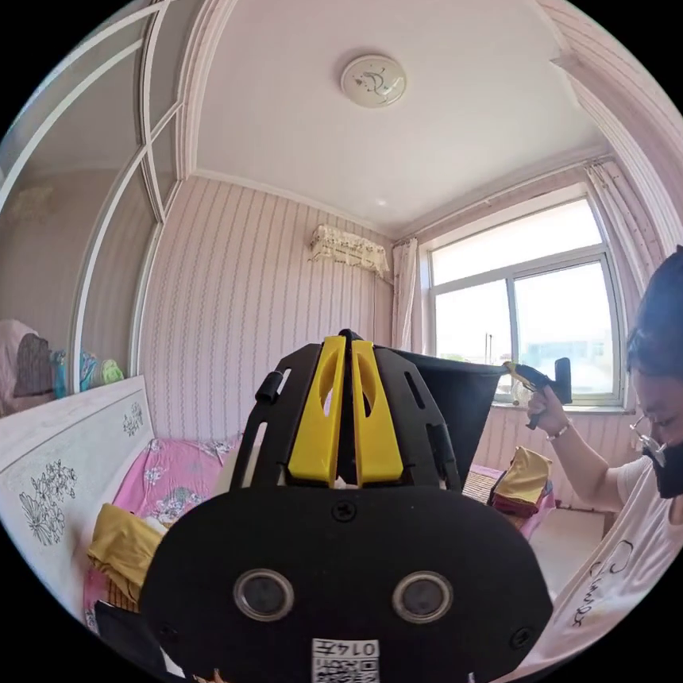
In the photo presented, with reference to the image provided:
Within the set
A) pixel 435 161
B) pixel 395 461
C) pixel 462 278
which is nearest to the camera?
pixel 395 461

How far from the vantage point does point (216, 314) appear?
1.81m

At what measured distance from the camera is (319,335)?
7.456 feet

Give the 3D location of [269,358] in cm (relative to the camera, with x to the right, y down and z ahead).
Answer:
(-68.0, 16.2, 205.0)

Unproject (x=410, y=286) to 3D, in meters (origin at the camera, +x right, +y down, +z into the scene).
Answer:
(0.808, -0.643, 2.474)

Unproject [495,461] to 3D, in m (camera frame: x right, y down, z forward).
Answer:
(1.439, 1.149, 1.630)

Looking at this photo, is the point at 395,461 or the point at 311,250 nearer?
the point at 395,461

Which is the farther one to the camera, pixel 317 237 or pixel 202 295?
pixel 317 237

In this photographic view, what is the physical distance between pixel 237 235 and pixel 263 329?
3.124 ft

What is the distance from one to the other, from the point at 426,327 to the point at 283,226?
6.486 ft

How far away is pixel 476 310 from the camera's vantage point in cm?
213.5

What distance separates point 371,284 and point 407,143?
1.60m

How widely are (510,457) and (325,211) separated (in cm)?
318.5

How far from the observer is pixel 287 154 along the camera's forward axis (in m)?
1.52

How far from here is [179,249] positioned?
5.273 ft

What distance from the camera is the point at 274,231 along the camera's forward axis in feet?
6.73

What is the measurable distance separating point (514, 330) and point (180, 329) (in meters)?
3.04

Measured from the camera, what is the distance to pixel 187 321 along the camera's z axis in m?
1.68

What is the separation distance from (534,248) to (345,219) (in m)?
2.10

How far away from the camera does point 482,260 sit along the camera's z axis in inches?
80.26

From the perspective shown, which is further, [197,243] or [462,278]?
[462,278]

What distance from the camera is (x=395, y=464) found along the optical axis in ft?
0.20

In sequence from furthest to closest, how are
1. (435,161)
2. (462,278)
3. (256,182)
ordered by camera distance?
(462,278), (256,182), (435,161)
